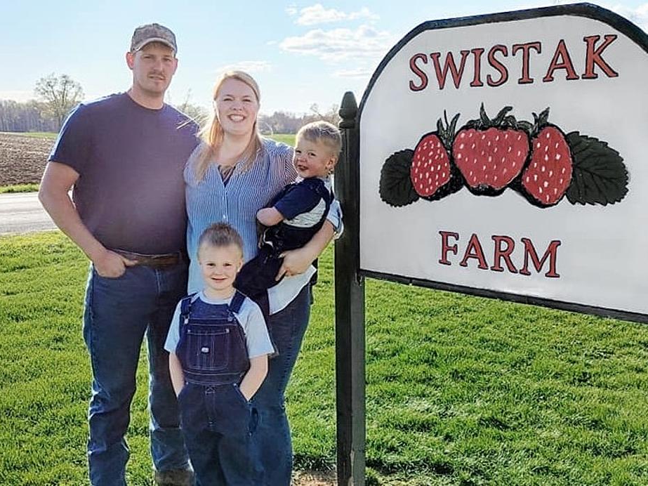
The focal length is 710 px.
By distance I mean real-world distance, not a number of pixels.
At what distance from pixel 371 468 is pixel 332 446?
277 millimetres

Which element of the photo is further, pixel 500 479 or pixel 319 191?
pixel 500 479

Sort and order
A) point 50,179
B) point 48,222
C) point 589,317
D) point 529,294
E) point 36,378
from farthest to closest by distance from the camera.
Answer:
point 48,222 > point 589,317 > point 36,378 > point 50,179 > point 529,294

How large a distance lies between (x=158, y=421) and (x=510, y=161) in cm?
181

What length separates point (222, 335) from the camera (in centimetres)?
235

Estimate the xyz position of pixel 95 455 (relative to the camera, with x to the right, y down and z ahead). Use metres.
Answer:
(-0.90, 0.84, 2.80)

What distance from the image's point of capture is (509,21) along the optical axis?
6.87ft

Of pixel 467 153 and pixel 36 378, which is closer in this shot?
pixel 467 153

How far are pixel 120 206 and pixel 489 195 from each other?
132 cm

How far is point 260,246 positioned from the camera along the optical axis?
94.4 inches

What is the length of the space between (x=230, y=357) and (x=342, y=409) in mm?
640

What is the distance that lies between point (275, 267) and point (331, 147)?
44 centimetres

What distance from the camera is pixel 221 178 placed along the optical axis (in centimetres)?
241

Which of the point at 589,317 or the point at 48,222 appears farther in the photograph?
the point at 48,222

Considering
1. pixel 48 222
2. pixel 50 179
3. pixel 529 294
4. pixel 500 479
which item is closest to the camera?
pixel 529 294

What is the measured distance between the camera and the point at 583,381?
14.5 ft

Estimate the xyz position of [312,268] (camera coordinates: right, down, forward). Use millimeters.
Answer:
(-43, 92, 2560)

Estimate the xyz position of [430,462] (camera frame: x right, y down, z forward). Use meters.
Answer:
(0.50, 1.04, 3.37)

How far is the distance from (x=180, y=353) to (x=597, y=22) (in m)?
1.63

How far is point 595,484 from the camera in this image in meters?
3.21

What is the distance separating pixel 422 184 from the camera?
2366mm

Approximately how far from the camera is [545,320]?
577 cm

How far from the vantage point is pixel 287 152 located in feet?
8.07
